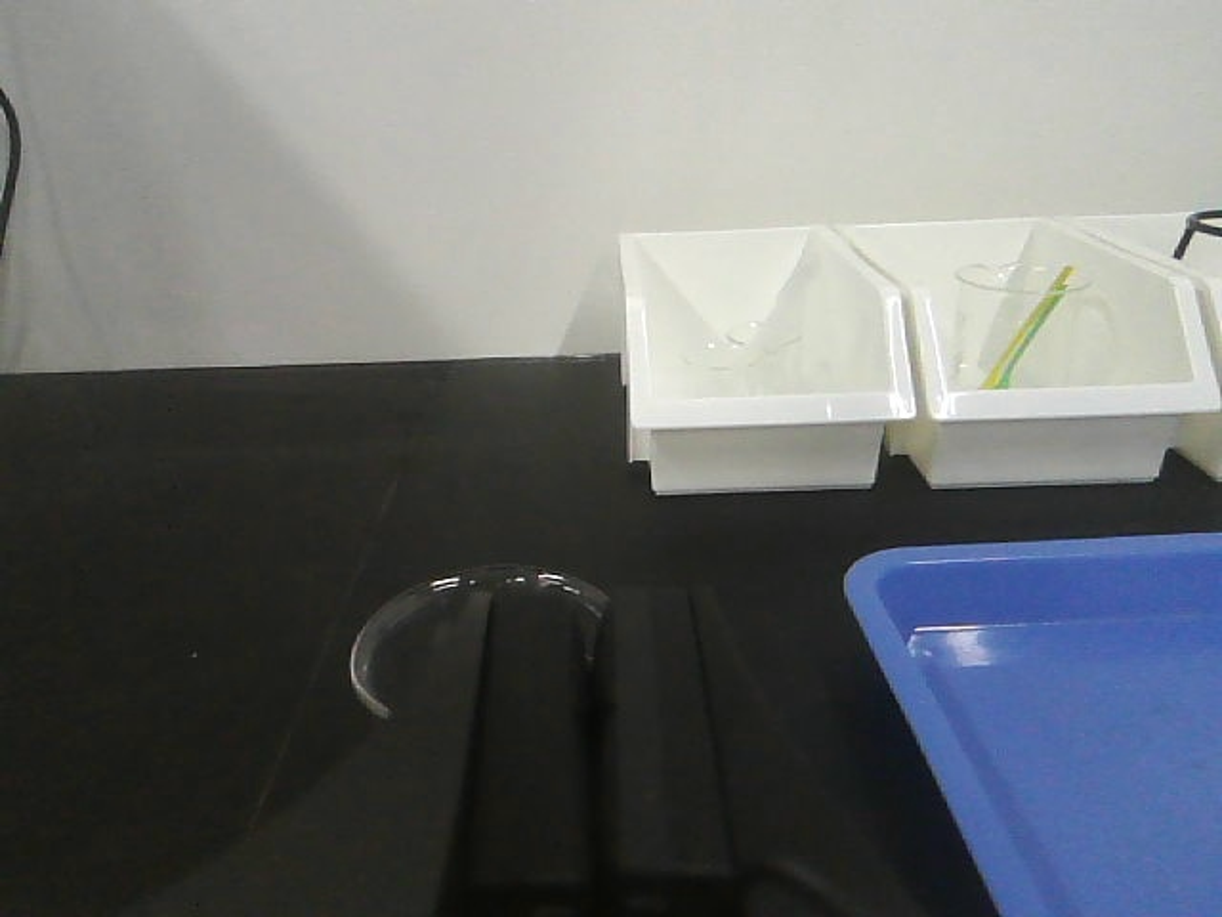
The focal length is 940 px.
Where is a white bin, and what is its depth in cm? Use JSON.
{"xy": [766, 354], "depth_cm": 69.1}
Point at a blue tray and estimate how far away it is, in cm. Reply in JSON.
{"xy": [1054, 667], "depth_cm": 39.0}
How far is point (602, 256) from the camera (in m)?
0.762
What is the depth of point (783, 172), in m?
0.733
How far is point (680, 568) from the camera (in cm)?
47.6
